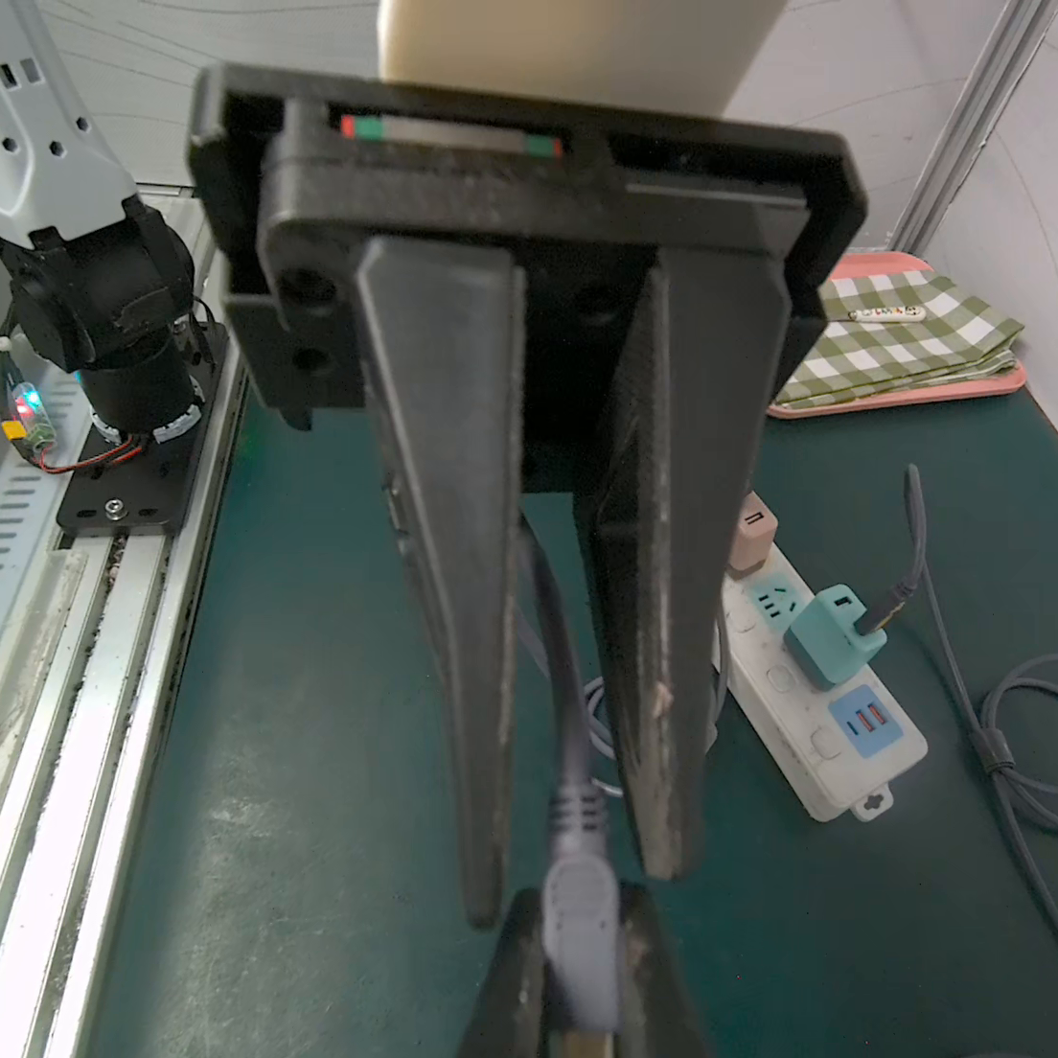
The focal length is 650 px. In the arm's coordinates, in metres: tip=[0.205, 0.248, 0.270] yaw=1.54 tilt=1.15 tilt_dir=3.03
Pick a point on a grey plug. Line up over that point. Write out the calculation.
Grey plug: pixel (581, 948)
Where the gripper would land: (575, 929)
Offset right in the picture ≈ -0.002 m
Offset up in the picture ≈ -0.005 m
Picture right, in the arm's axes = (cos(yaw), sin(yaw)) = (cos(1.54), sin(1.54)) = (0.031, 1.000)
Picture up, in the arm's axes = (-sin(yaw), cos(yaw)) = (-1.000, 0.031)
Move = offset right × picture right + offset up × picture up = -0.002 × (0.031, 1.000) + (-0.005) × (-1.000, 0.031) = (0.005, -0.002) m
New position = tip + move = (0.205, 0.248) + (0.005, -0.002) = (0.210, 0.246) m
Length of the move = √(0.005² + (-0.002)²) = 0.005 m
Already lined up (within 0.02 m)? 0.005 < 0.02, so yes
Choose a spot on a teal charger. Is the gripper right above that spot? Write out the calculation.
Teal charger: pixel (835, 636)
Where the gripper would land: (575, 929)
Offset right in the picture ≈ 0.187 m
Offset up in the picture ≈ 0.187 m
Picture right, in the arm's axes = (cos(yaw), sin(yaw)) = (cos(1.54), sin(1.54)) = (0.031, 1.000)
Picture up, in the arm's axes = (-sin(yaw), cos(yaw)) = (-1.000, 0.031)
Move = offset right × picture right + offset up × picture up = 0.187 × (0.031, 1.000) + 0.187 × (-1.000, 0.031) = (-0.181, 0.193) m
New position = tip + move = (0.205, 0.248) + (-0.181, 0.193) = (0.024, 0.441) m
Length of the move = √((-0.181)² + 0.193²) = 0.265 m
Lined up (within 0.02 m)? 0.265 ≥ 0.02, so no
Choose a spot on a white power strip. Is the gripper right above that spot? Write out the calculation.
White power strip: pixel (812, 698)
Where the gripper would land: (575, 929)
Offset right in the picture ≈ 0.186 m
Offset up in the picture ≈ 0.168 m
Picture right, in the arm's axes = (cos(yaw), sin(yaw)) = (cos(1.54), sin(1.54)) = (0.031, 1.000)
Picture up, in the arm's axes = (-sin(yaw), cos(yaw)) = (-1.000, 0.031)
Move = offset right × picture right + offset up × picture up = 0.186 × (0.031, 1.000) + 0.168 × (-1.000, 0.031) = (-0.162, 0.191) m
New position = tip + move = (0.205, 0.248) + (-0.162, 0.191) = (0.043, 0.439) m
Length of the move = √((-0.162)² + 0.191²) = 0.250 m
Lined up (within 0.02 m)? 0.250 ≥ 0.02, so no
